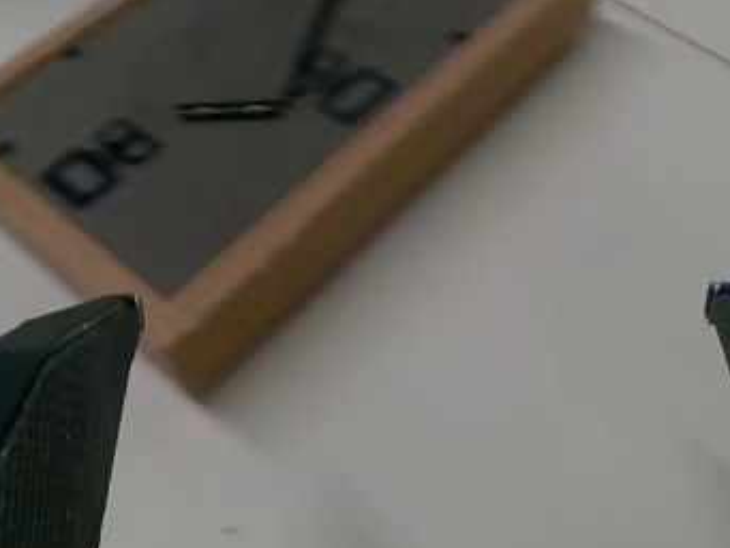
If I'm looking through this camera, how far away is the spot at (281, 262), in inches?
7.5 inches
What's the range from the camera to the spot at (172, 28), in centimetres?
23.9 centimetres
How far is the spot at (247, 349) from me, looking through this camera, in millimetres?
198 millimetres
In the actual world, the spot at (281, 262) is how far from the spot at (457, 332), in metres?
0.044 metres
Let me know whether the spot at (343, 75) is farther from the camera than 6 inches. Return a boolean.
True
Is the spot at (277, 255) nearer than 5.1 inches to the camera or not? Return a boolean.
False
